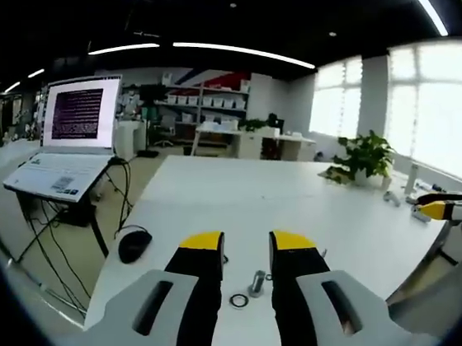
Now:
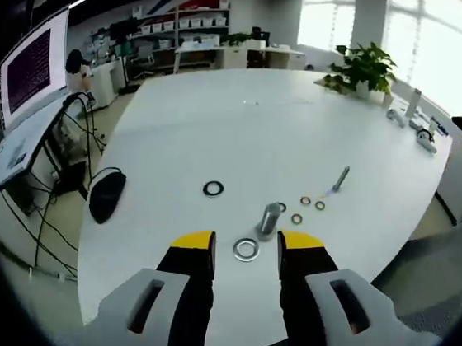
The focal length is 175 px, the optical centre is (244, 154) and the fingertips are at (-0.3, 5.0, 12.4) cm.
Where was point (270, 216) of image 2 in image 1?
[258, 278]
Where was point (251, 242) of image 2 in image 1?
[243, 297]
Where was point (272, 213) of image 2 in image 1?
[260, 277]
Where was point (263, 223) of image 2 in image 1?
[253, 284]
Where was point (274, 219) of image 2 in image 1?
[261, 281]
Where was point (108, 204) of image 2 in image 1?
[134, 252]
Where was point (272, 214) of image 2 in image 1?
[260, 277]
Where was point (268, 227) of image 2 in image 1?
[257, 287]
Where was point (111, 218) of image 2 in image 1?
[135, 263]
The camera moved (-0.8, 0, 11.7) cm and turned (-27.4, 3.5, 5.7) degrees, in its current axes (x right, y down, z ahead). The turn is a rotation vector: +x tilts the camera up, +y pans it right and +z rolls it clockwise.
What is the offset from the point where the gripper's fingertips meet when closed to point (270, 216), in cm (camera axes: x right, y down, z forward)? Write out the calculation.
In image 1: (258, 278)
Lens distortion: too large to triangulate
Depth ≈ 19.8 cm
Right of the camera ≈ 3.0 cm
Down from the camera ≈ 7.4 cm
From the fingertips = (right, down, depth) − fingertips = (3.0, 7.4, 19.8) − (-0.3, 5.0, 12.4) = (3.3, 2.4, 7.4) cm
Would closing now pinch that exact spot? no
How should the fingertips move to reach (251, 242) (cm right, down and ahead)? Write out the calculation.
In image 1: (243, 297)
Lens distortion: too large to triangulate
Depth ≈ 22.5 cm
Right of the camera ≈ 0.9 cm
Down from the camera ≈ 12.4 cm
From the fingertips = (right, down, depth) − fingertips = (0.9, 12.4, 22.5) − (-0.3, 5.0, 12.4) = (1.2, 7.4, 10.1) cm
Would closing now pinch that exact spot? no
